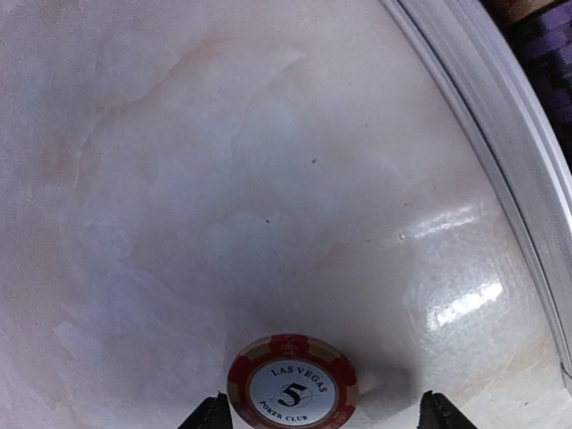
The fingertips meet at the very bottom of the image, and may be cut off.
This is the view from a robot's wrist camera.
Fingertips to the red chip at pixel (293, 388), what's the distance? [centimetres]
1.2 cm
